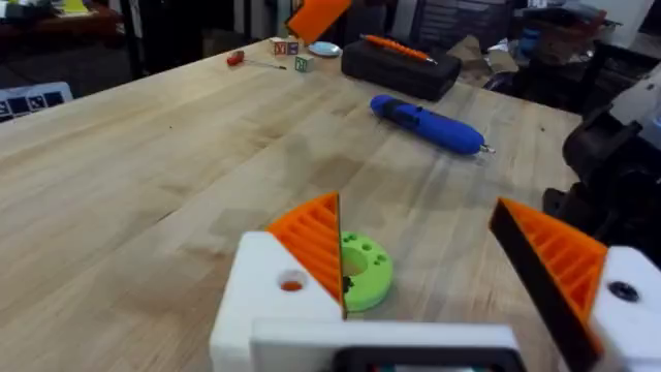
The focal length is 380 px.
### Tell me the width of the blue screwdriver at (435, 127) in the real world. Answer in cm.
4.2 cm

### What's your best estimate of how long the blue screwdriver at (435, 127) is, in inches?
8.8 in

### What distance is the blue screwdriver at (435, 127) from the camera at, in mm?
599 mm

